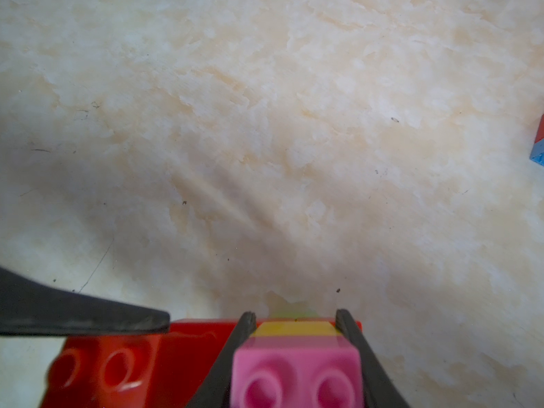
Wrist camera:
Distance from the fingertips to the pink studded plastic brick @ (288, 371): 4.2cm.
